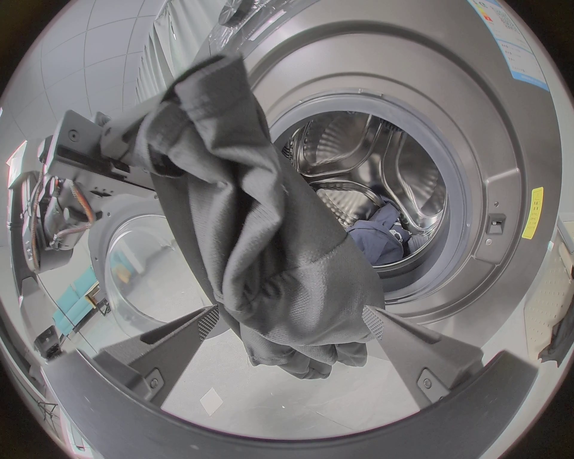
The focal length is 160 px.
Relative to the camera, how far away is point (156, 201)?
0.24 metres

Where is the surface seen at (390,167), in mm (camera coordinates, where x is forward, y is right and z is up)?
(336, 264, 158)

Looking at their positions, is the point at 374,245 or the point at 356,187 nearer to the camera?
the point at 374,245

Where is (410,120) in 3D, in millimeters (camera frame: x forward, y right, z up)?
(91, 104, 91)

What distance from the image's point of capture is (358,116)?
1.080 feet

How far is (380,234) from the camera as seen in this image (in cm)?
29.6

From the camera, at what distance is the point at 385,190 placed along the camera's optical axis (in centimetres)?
37.4

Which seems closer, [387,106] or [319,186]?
[387,106]

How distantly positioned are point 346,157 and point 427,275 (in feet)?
1.19

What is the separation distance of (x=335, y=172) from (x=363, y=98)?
14.08 inches

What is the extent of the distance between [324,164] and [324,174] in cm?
3.5

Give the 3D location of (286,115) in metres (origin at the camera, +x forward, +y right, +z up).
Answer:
(0.155, 0.000, 0.131)

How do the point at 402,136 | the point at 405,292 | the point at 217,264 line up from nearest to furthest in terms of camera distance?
1. the point at 217,264
2. the point at 405,292
3. the point at 402,136

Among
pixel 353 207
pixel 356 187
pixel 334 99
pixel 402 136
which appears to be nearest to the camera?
pixel 334 99

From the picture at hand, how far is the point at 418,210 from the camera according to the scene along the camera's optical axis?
1.151 ft

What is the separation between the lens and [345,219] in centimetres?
55.9

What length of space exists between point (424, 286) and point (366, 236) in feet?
0.54

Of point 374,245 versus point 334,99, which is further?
point 374,245

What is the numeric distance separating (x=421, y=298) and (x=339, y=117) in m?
0.46

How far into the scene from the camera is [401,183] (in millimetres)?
341

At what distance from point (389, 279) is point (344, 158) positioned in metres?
0.34

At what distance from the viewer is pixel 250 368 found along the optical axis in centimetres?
43.1

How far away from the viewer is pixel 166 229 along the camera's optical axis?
0.849ft
